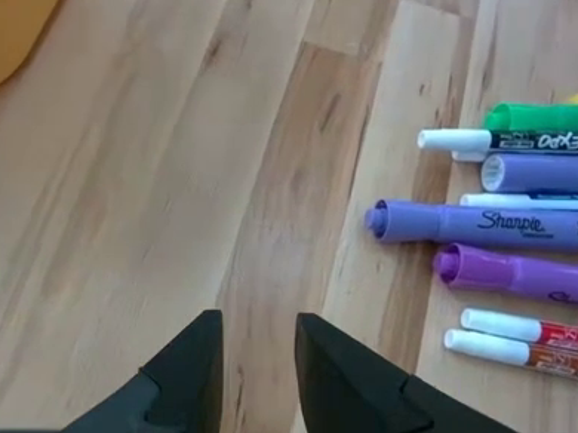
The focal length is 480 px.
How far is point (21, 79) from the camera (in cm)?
22.8
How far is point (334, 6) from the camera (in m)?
0.26
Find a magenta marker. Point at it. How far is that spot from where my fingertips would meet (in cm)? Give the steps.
Where the fingertips would meet: pixel (268, 337), depth ≈ 11.0 cm
Magenta marker: pixel (473, 269), depth ≈ 20.1 cm
Ahead = object depth - fingertip depth = 20.1 - 11.0 = 9.1 cm
Right of the fingertips ≈ 9.4 cm
Down from the fingertips ≈ -1.3 cm
Straight-line distance = √(ahead² + right² + down²) = √(9.1² + 9.4² + (-1.3)²) = 13.1 cm
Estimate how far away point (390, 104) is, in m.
0.24
